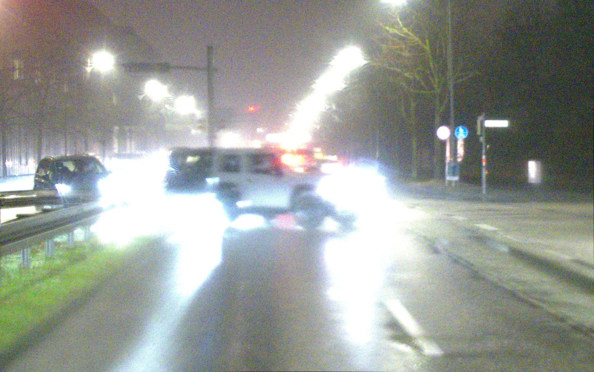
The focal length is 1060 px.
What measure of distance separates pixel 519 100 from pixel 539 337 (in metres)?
37.5

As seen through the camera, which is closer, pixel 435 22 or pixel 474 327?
pixel 474 327

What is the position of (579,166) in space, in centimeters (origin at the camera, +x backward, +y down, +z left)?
(-5931, -88, -1593)

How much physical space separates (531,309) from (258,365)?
158 inches

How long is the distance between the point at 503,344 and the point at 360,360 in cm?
143

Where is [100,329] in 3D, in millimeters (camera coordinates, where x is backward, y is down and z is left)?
(-9822, 1355, 1800)

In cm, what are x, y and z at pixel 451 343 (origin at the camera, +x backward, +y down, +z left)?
(-918, 138, -135)

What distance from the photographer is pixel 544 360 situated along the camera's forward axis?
27.3 feet

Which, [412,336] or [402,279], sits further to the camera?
[402,279]

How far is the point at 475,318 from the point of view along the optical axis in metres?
10.5

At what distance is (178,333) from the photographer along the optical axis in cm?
949

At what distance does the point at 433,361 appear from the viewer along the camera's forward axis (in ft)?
27.3

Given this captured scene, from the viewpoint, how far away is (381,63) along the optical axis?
57.6 metres

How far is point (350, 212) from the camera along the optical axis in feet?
74.2

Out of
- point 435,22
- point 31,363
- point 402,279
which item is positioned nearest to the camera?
point 31,363

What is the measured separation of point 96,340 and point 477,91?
45.0m

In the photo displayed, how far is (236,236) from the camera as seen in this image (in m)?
20.1

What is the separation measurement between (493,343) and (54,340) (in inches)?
147

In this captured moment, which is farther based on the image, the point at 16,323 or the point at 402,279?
the point at 402,279

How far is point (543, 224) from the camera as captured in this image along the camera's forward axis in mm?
23380

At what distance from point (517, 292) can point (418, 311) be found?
77.8 inches

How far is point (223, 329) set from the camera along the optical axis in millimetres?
9686

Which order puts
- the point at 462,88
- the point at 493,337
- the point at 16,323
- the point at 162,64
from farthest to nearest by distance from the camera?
the point at 462,88
the point at 162,64
the point at 493,337
the point at 16,323
